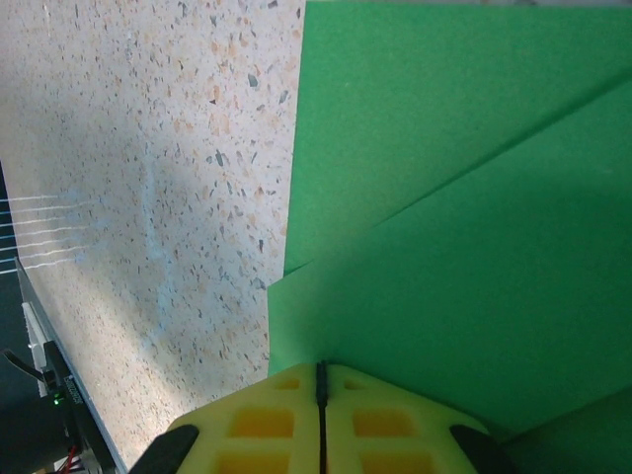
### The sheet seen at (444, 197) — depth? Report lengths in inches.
2.5 in.

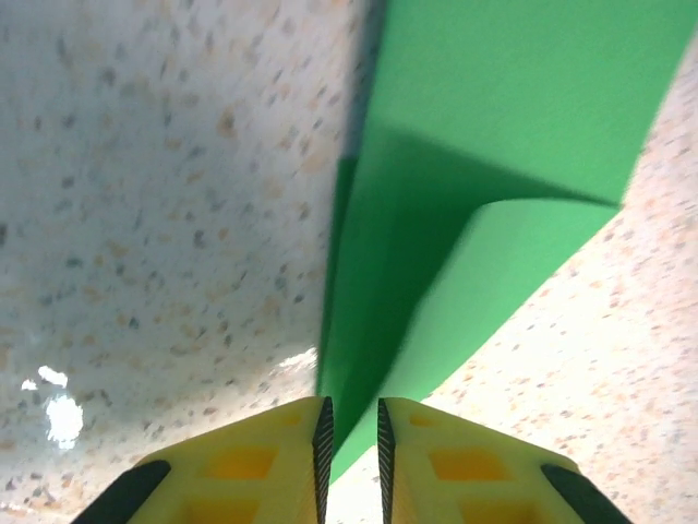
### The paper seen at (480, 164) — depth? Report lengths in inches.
4.4 in.

